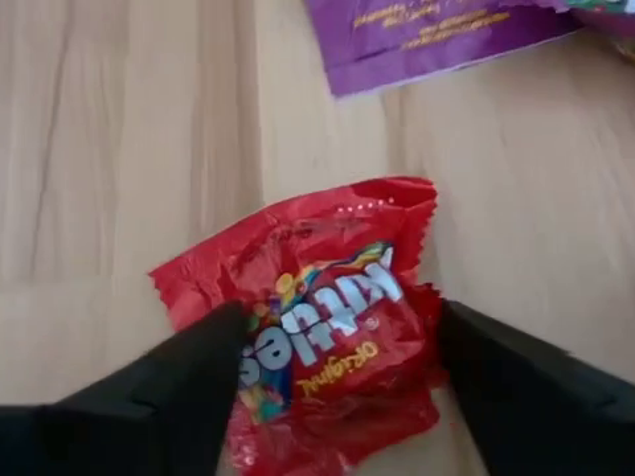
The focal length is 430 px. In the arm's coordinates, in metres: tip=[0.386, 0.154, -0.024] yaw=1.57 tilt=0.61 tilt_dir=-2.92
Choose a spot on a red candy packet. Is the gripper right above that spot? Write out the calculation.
Red candy packet: at (328, 286)
Spot straight below the gripper: (344, 313)
Gap right in the image ≈ -0.002 m
Gap up in the image ≈ 0.005 m
Image right, in the arm's axes = (cos(yaw), sin(yaw)) = (cos(1.57), sin(1.57)) = (0.001, 1.000)
Image up, in the arm's axes = (-sin(yaw), cos(yaw)) = (-1.000, 0.001)
Move = gap right · image right + gap up · image up = -0.002 · (0.001, 1.000) + 0.005 · (-1.000, 0.001) = (-0.005, -0.002) m
New position = tip + move = (0.386, 0.154) + (-0.005, -0.002) = (0.381, 0.152) m
Distance to move = √((-0.005)² + (-0.002)²) = 0.005 m
Lined up (within 0.02 m)? 0.005 < 0.02, so yes
